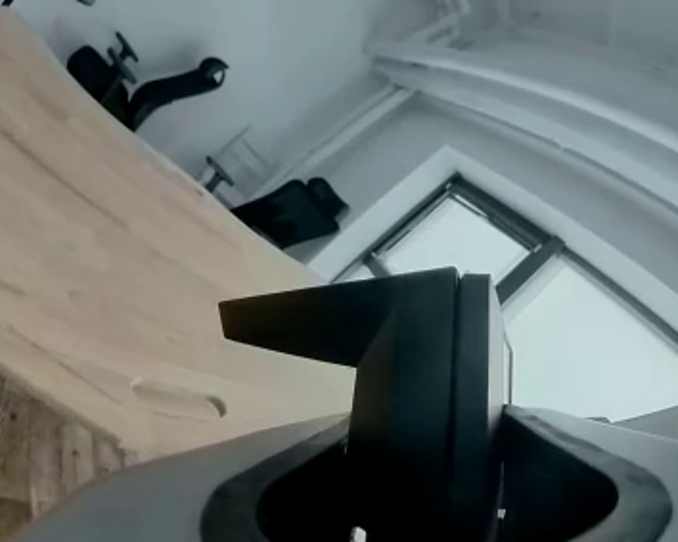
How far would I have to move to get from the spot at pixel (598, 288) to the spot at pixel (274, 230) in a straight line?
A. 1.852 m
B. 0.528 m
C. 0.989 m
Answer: A
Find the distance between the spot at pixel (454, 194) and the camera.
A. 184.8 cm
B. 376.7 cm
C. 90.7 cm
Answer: A
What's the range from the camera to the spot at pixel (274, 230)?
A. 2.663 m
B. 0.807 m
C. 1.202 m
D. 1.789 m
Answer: D
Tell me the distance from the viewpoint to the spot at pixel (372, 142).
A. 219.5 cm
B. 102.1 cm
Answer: A
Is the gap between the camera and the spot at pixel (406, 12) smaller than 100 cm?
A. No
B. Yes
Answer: A
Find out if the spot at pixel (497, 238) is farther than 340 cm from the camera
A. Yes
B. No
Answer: B
